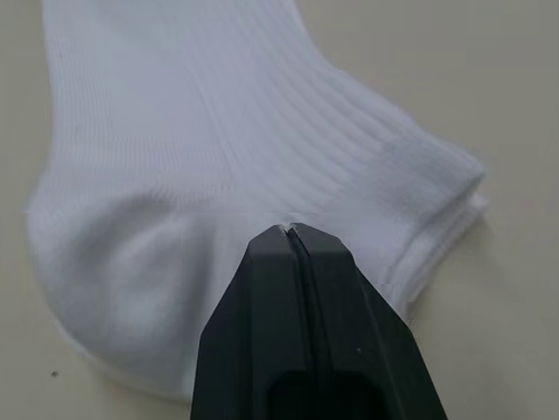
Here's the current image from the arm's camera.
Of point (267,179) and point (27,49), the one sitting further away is point (27,49).
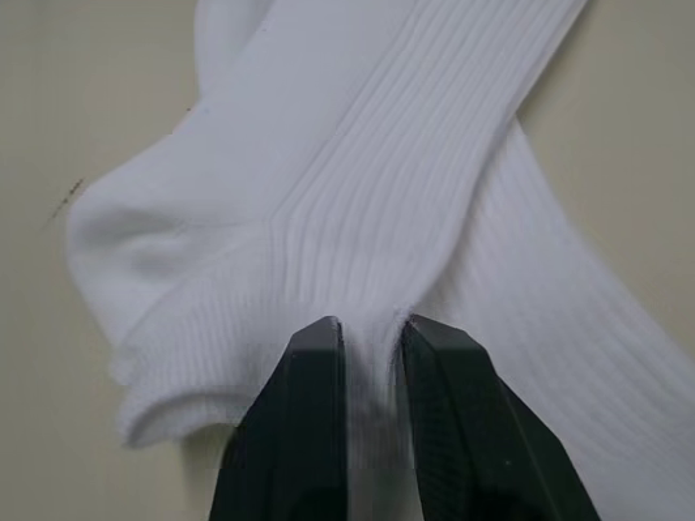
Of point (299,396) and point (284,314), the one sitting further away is point (284,314).
